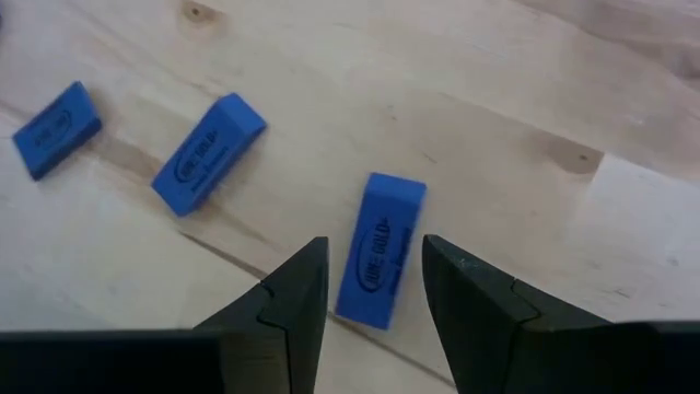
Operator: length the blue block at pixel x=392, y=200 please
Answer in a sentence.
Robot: At full length, the blue block at pixel x=392, y=200 measures close to 49 millimeters.
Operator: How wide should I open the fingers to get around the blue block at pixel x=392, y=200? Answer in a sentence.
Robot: For the blue block at pixel x=392, y=200, the width is 18 millimeters.
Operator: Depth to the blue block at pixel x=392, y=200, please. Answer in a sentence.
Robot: The depth of the blue block at pixel x=392, y=200 is 116 millimeters.
